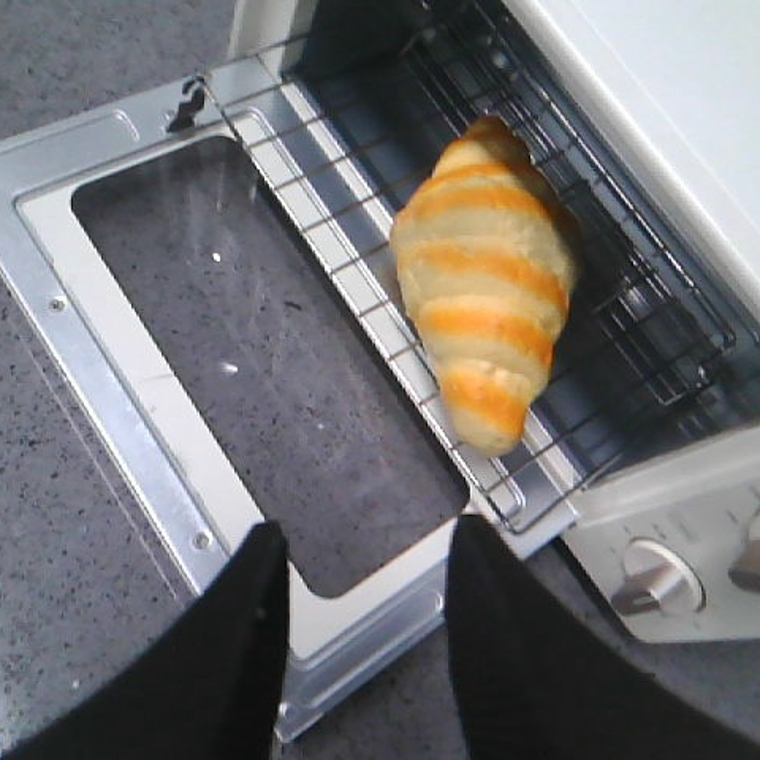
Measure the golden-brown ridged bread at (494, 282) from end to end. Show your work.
Actual size ≈ 11.0 cm
Edges: (442, 154), (540, 392)
Size in the image = √((540 − 442)² + (392 − 154)²) = 257 px
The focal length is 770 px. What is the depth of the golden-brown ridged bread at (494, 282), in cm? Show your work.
Depth = focal length × actual size / size in the image = 770 × 11.0 / 257 = 33.0 cm
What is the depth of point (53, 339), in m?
0.324
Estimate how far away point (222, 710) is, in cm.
6.8
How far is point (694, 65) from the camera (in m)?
0.245
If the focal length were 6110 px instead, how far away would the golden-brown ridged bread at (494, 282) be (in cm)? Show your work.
Depth = focal length × actual size / size in the image = 6110 × 11.0 / 257 = 261.5 cm
